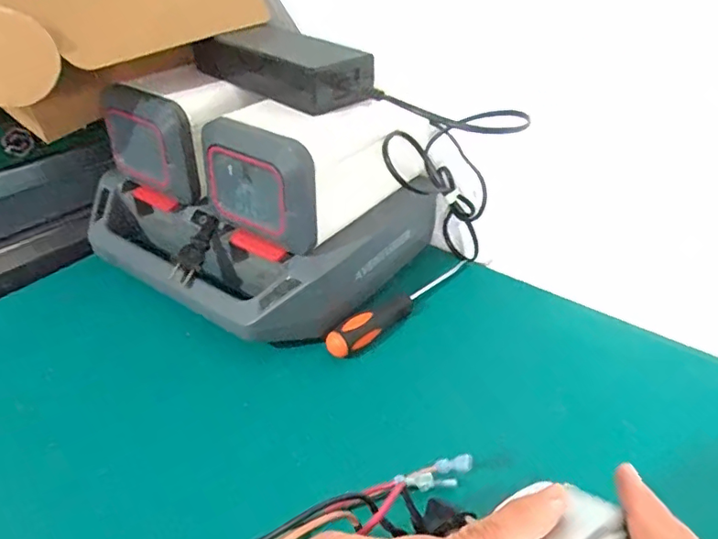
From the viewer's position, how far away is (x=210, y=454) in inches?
21.46

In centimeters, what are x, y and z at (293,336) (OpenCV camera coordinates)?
(-5.4, 5.5, 43.8)

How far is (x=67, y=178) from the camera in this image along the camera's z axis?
55.9 centimetres

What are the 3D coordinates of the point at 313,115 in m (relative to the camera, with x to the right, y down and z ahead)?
(-0.037, -0.123, 0.431)

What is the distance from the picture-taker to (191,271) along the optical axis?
442mm

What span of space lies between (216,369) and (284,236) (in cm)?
16.6

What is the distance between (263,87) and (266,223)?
0.369 feet

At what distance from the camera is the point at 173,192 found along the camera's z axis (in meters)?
0.496

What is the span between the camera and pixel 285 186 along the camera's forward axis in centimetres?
39.9

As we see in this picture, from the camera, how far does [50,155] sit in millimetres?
537

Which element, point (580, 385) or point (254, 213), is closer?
point (254, 213)

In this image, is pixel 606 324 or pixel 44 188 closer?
pixel 606 324

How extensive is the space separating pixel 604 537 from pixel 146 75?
492 mm

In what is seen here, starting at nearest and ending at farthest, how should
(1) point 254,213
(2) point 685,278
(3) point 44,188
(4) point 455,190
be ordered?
(1) point 254,213 < (4) point 455,190 < (3) point 44,188 < (2) point 685,278

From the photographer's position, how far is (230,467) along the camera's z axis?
54.4 cm

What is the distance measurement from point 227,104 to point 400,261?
209 millimetres

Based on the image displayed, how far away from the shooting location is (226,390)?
0.513 metres

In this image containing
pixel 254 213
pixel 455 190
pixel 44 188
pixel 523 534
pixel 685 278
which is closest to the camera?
pixel 523 534

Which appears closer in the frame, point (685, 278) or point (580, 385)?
point (580, 385)

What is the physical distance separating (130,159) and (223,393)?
0.780ft

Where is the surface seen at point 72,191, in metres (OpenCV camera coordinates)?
(-0.303, -0.083, 0.568)

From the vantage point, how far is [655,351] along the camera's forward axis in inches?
19.29

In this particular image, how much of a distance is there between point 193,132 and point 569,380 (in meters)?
0.408
